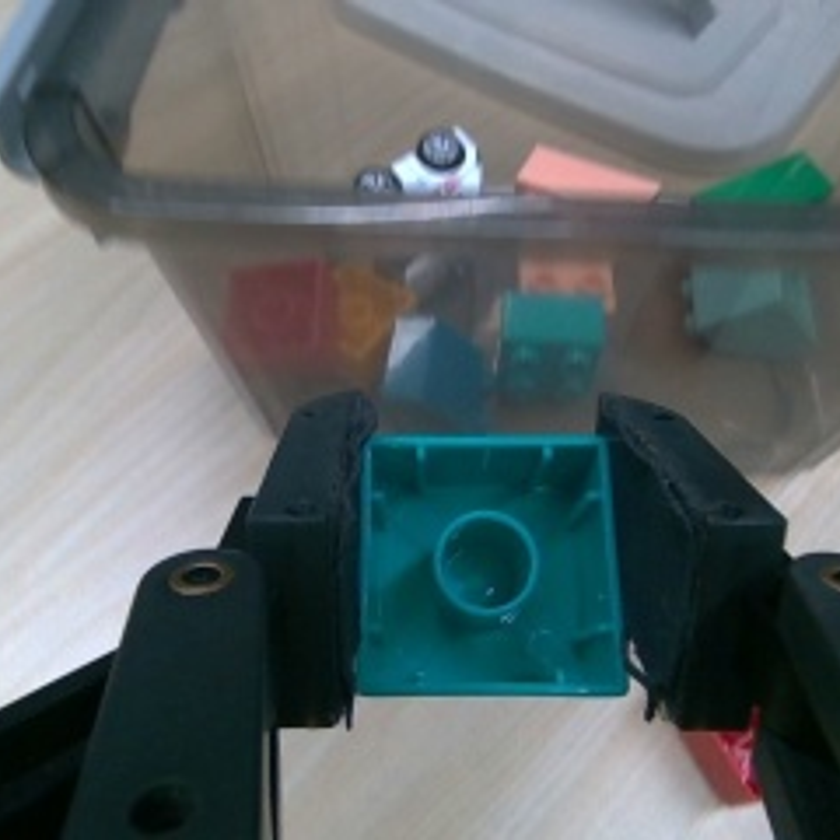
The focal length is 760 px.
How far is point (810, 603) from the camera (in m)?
0.07
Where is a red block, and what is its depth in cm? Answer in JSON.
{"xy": [278, 323], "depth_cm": 18.8}
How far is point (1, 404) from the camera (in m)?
0.27
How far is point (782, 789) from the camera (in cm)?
6.9
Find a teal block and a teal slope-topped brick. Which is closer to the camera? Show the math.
Teal block: at (554, 341), depth ≈ 18.1 cm
Teal slope-topped brick: at (491, 607), depth ≈ 9.8 cm
Compare the depths: 9.8 < 18.1
Closer to the camera: teal slope-topped brick
